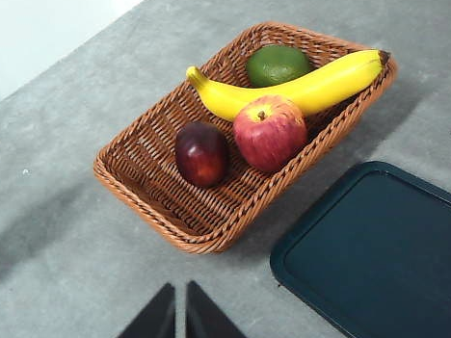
How far into the scene is the plum, counting from the camera in centimeters? Just the number. -> 42.5
how wide is the plum, more than 3.1 cm? -> yes
